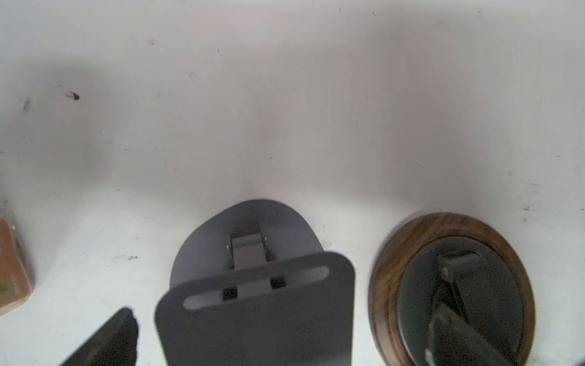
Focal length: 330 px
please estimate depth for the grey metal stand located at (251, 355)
4in.
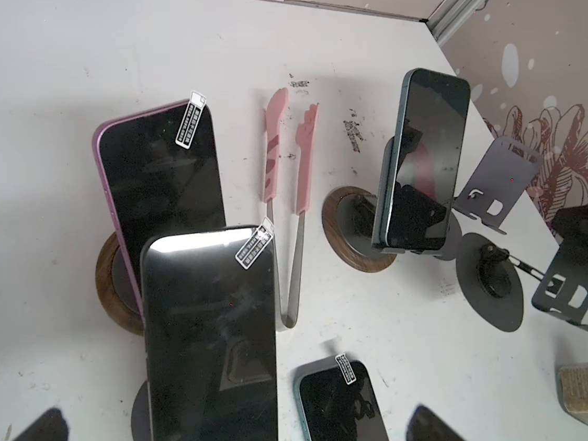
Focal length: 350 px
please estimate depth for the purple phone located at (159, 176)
7in.
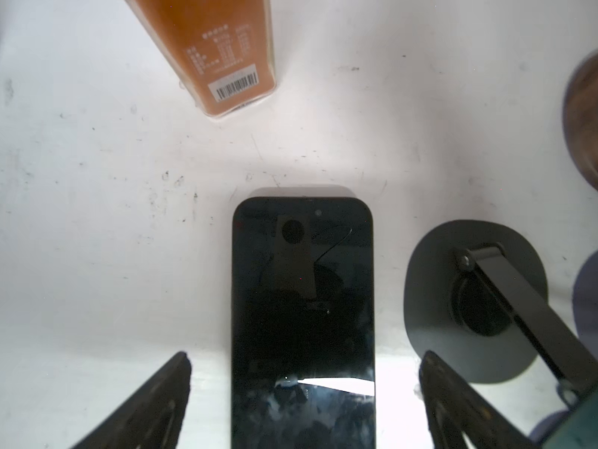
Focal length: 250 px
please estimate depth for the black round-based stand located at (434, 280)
5in.
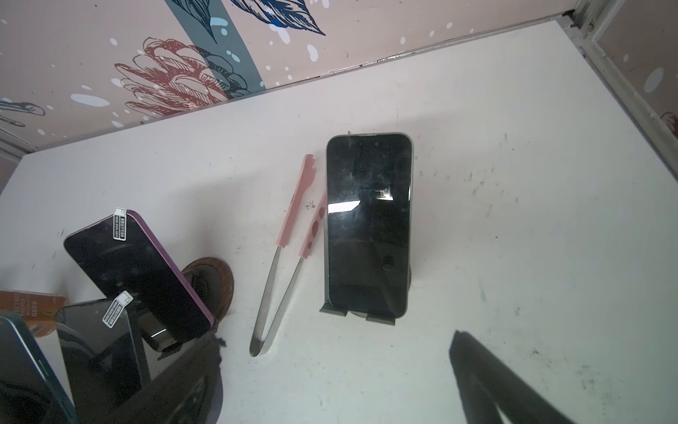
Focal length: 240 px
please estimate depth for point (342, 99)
16in.
